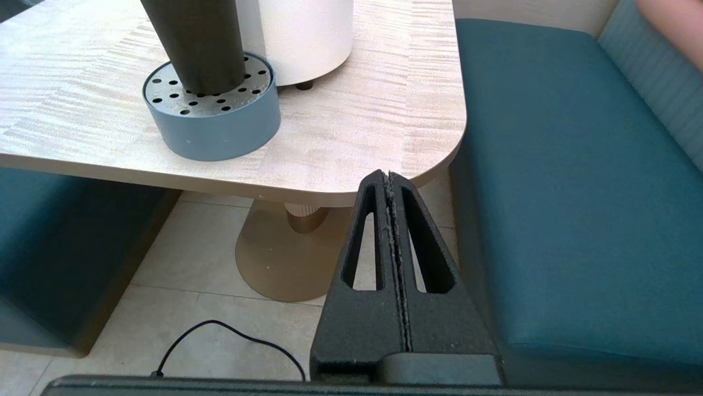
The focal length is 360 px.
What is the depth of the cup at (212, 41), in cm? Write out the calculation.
True size ≈ 6.3 cm
Edge pixels: (165, 49), (240, 37)
Apparent size = sqrt((240 - 165)^2 + (49 - 37)^2) = 76 px
Depth = focal length * true size / apparent size = 360 * 6.3 / 76 = 29.8 cm
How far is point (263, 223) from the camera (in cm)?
118.1
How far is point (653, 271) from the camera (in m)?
0.61
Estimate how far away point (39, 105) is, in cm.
38.0
